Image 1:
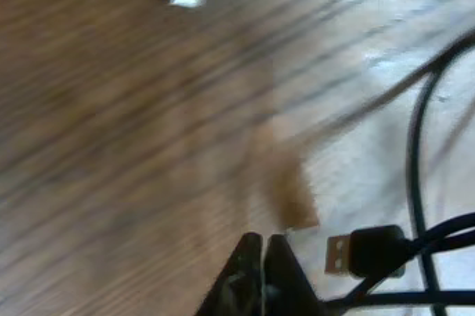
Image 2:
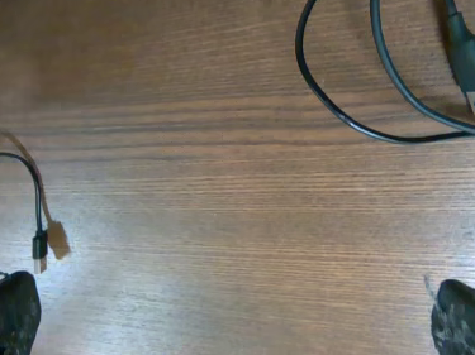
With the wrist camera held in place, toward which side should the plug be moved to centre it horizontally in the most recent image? left
